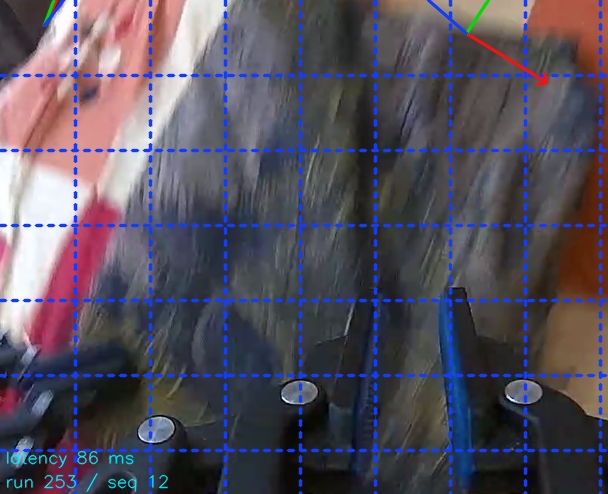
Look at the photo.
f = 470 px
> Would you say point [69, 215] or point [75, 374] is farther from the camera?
point [69, 215]
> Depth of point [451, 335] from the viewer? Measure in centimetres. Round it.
10
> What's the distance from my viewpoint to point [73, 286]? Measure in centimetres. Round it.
30
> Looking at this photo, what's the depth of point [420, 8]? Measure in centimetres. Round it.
24
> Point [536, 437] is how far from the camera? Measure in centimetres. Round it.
7
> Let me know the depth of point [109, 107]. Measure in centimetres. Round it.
40
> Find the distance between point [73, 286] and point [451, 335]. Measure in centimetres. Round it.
28
